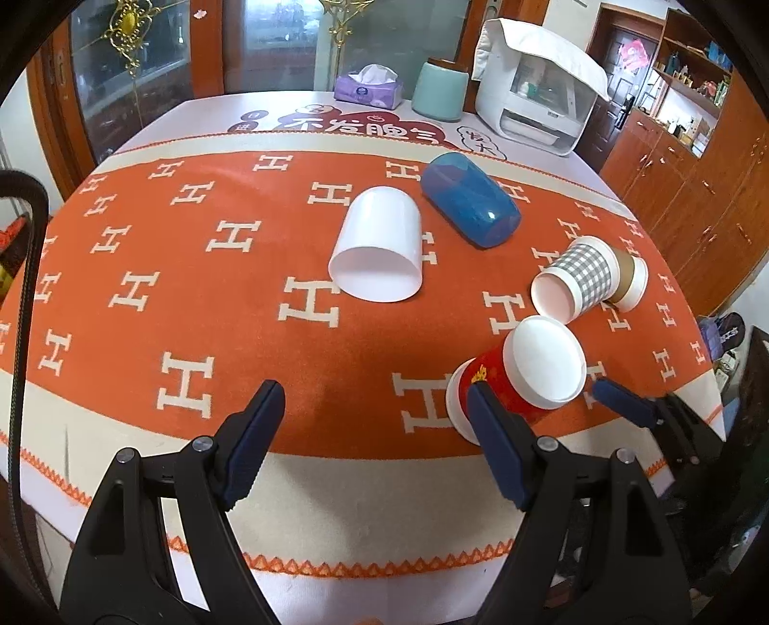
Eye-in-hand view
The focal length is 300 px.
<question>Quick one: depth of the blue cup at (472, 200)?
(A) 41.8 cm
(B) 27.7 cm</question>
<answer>(B)</answer>
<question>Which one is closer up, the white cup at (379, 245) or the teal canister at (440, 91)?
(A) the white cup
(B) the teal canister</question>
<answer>(A)</answer>
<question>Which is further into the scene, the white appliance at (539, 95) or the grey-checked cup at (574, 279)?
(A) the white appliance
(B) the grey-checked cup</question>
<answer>(A)</answer>
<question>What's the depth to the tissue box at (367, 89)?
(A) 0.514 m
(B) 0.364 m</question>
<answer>(A)</answer>
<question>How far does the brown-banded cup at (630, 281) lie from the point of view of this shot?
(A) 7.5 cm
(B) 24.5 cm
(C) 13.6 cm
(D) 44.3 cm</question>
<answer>(B)</answer>
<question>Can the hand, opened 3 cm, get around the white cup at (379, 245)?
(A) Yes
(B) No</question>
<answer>(B)</answer>
